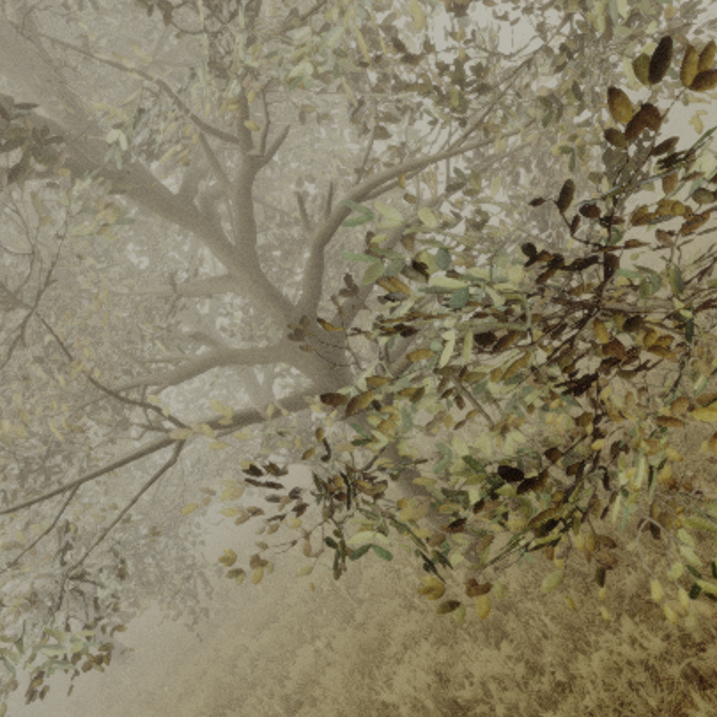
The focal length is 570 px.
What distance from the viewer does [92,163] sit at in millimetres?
5442

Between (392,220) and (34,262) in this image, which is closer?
(392,220)

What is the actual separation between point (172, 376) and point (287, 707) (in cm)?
500

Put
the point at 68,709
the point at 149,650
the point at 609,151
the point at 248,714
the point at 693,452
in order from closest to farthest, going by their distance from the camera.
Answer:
the point at 609,151
the point at 693,452
the point at 248,714
the point at 149,650
the point at 68,709

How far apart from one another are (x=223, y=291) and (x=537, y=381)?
4408 mm

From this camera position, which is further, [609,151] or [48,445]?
[48,445]

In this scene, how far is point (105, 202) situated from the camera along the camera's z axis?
4.53 meters

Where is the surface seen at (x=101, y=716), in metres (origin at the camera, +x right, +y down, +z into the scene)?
(-6.06, 8.63, 14.14)

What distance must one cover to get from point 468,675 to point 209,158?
557cm

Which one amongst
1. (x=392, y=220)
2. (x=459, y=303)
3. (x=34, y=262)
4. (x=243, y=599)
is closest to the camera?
(x=459, y=303)

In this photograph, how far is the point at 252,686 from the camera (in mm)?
9265

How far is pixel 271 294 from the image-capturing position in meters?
6.32

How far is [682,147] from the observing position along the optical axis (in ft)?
60.6

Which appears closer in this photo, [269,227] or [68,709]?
[269,227]

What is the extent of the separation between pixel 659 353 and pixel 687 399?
0.40m

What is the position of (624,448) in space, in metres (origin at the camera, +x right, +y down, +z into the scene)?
(1.54, 0.53, 3.09)

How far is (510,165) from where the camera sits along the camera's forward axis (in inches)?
275

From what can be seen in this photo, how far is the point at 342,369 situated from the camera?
6.55m

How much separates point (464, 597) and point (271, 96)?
7.69 metres

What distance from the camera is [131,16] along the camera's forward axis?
8287mm

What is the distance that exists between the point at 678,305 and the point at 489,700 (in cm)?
384

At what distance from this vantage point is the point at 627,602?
431 centimetres

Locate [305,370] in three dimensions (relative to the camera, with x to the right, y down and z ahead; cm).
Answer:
(-55, 16, 644)
